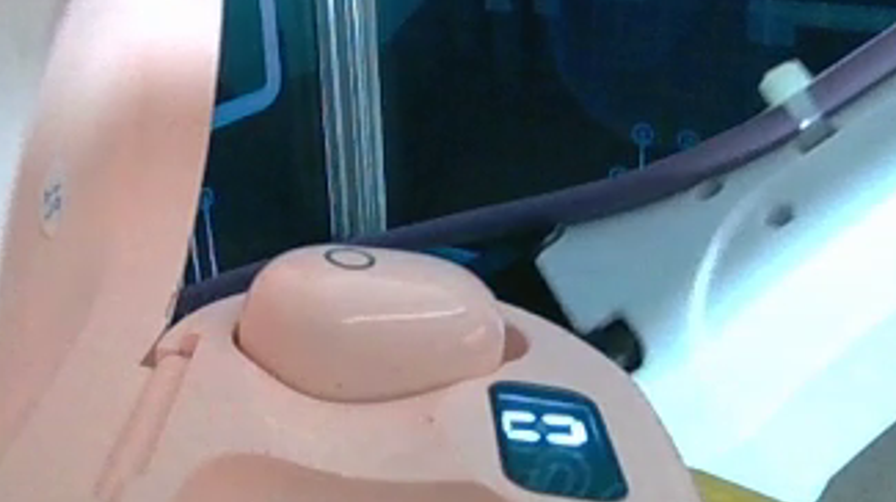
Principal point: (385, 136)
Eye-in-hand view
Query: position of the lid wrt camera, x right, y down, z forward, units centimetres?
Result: (-1.5, 0.0, 4.2)
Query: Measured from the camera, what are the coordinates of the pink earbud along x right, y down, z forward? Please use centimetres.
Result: (-0.3, 1.4, 7.9)
